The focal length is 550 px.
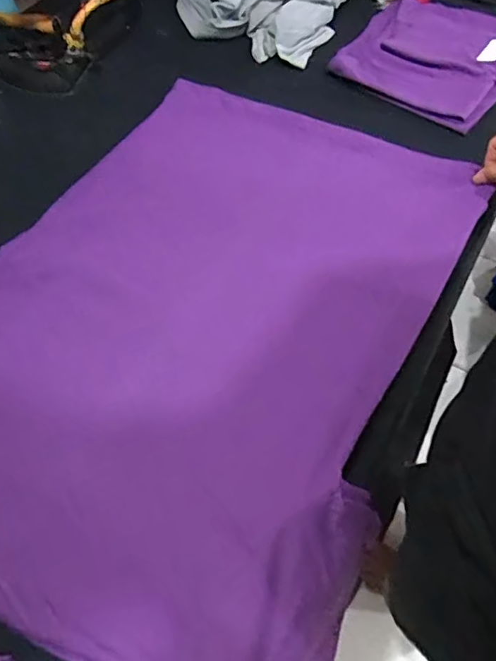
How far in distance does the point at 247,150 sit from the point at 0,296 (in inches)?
15.62

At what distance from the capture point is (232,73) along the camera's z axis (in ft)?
3.15

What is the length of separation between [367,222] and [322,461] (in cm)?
32.9

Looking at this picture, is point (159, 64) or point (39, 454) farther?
point (159, 64)

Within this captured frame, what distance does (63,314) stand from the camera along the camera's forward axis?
2.310 feet

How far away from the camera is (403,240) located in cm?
72.3

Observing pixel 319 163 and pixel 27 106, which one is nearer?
pixel 319 163

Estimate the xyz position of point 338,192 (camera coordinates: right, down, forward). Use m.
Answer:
(0.129, -0.199, 0.759)

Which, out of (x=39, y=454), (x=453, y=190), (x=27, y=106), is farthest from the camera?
(x=27, y=106)

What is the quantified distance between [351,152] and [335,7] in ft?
1.22

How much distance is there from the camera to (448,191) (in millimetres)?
728

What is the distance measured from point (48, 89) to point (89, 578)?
2.594ft

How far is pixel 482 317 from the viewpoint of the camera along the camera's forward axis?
1.54m

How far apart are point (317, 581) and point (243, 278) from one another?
0.36m

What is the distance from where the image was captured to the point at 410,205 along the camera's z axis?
28.97 inches

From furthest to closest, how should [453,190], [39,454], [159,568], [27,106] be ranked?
[27,106] → [453,190] → [39,454] → [159,568]

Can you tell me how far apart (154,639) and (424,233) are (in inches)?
21.31

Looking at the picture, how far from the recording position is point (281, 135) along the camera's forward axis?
31.55 inches

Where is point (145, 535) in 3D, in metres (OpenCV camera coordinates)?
(-0.100, 0.196, 0.581)

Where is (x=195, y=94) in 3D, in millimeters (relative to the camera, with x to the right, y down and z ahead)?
(-86, -385, 848)

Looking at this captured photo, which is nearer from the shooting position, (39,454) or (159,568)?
(159,568)

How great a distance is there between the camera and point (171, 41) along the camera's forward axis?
993 mm

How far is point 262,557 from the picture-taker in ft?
1.79
